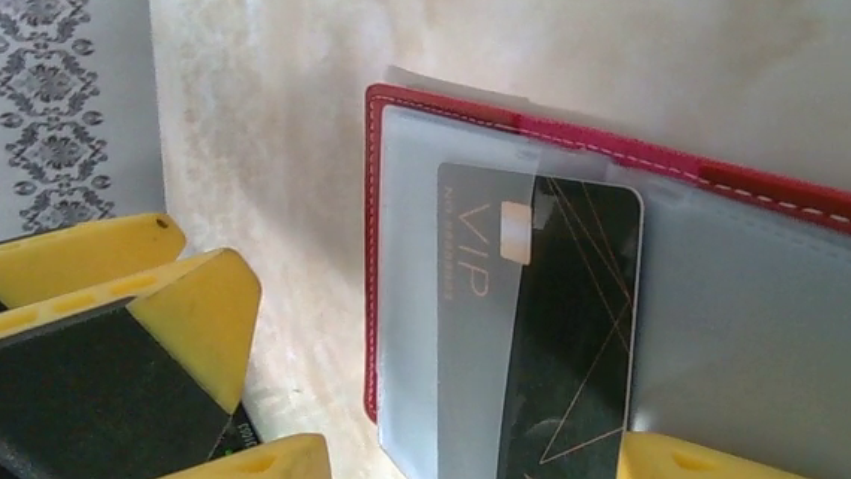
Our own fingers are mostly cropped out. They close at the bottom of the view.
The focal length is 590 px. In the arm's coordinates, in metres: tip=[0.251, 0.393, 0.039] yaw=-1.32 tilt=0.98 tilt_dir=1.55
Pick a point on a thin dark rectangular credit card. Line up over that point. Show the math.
Thin dark rectangular credit card: pixel (554, 370)
Spot straight below the gripper: (586, 416)
Gap right in the picture ≈ -0.009 m
Gap up in the picture ≈ 0.005 m
Picture right, in the arm's axes = (cos(yaw), sin(yaw)) = (cos(-1.32), sin(-1.32)) = (0.248, -0.969)
Picture up, in the arm's axes = (-sin(yaw), cos(yaw)) = (0.969, 0.248)
Move = gap right * picture right + gap up * picture up = -0.009 * (0.248, -0.969) + 0.005 * (0.969, 0.248) = (0.003, 0.010) m
Target = tip + move = (0.251, 0.393) + (0.003, 0.010) = (0.254, 0.403) m
Length of the move = sqrt(0.003^2 + 0.010^2) = 0.010 m
Already lined up (within 0.02 m)? 0.010 < 0.02, so yes
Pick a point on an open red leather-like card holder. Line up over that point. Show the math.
Open red leather-like card holder: pixel (800, 340)
Spot straight below the gripper: (586, 416)
Gap right in the picture ≈ 0.034 m
Gap up in the picture ≈ 0.024 m
Picture right, in the arm's axes = (cos(yaw), sin(yaw)) = (cos(-1.32), sin(-1.32)) = (0.248, -0.969)
Picture up, in the arm's axes = (-sin(yaw), cos(yaw)) = (0.969, 0.248)
Move = gap right * picture right + gap up * picture up = 0.034 * (0.248, -0.969) + 0.024 * (0.969, 0.248) = (0.032, -0.027) m
Target = tip + move = (0.251, 0.393) + (0.032, -0.027) = (0.283, 0.366) m
Length of the move = sqrt(0.032^2 + (-0.027)^2) = 0.042 m
Already lined up (within 0.02 m)? 0.042 >= 0.02, so no
